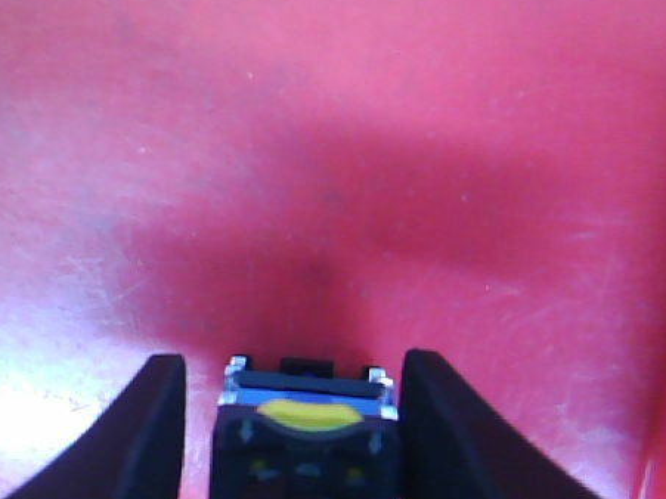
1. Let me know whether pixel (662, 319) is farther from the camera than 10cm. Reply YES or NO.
YES
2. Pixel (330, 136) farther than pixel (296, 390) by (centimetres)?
approx. 3.0cm
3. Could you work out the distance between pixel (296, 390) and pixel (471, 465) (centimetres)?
approx. 3.6cm
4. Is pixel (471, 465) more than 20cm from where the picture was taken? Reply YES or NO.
NO
